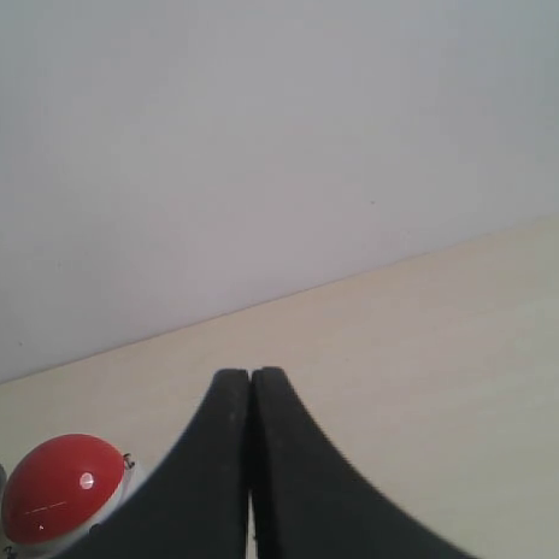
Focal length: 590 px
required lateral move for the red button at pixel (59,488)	left
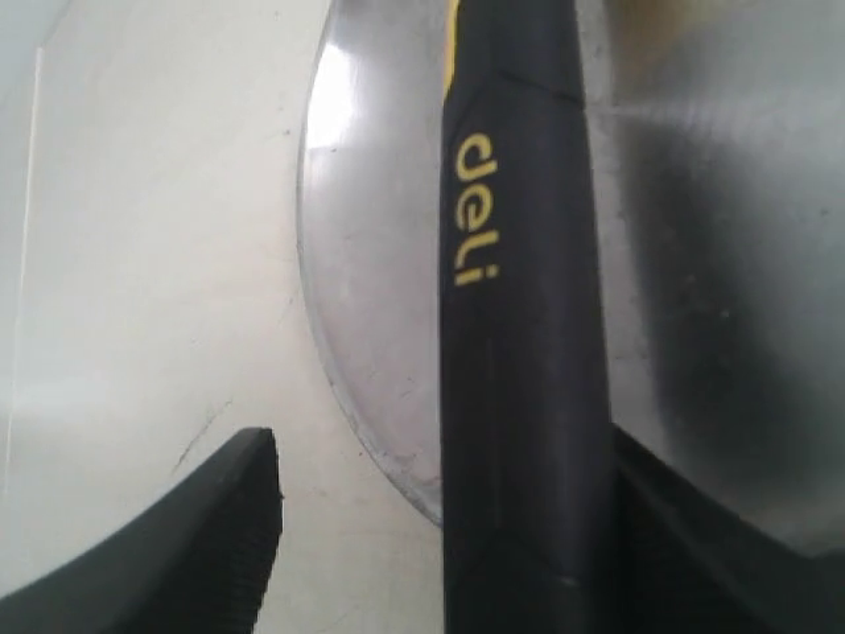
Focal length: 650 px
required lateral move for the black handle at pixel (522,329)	right
